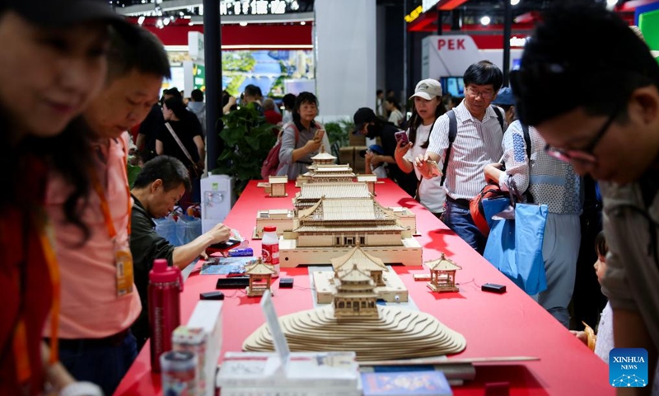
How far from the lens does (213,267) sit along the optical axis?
9.09 feet

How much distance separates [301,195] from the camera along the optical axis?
3482 millimetres

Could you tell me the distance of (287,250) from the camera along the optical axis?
2.82 m

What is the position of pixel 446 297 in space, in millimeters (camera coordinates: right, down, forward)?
(426, 362, 2379)

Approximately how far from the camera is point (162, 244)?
257cm

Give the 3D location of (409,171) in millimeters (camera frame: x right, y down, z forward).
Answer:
(574, -191, 4656)

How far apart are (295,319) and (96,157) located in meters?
0.69

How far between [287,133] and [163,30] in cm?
1611

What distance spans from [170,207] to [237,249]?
0.36 meters

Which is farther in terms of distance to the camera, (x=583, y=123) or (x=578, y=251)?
(x=578, y=251)

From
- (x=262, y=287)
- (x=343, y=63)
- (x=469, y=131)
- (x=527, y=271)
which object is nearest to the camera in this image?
(x=262, y=287)

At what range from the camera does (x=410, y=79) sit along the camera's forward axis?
15227 mm

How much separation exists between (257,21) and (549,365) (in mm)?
18761

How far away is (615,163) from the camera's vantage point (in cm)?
119

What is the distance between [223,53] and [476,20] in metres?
9.00

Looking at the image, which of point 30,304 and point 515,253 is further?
point 515,253

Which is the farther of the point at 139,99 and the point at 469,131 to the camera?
the point at 469,131

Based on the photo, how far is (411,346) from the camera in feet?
5.63

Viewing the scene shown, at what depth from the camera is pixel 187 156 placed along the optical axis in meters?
7.24

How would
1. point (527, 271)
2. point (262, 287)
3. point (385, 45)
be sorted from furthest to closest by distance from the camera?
point (385, 45), point (527, 271), point (262, 287)

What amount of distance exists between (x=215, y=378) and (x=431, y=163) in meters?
2.47

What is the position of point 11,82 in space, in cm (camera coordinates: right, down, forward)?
(-44, -16, 90)

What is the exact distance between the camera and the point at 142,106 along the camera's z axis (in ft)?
5.65
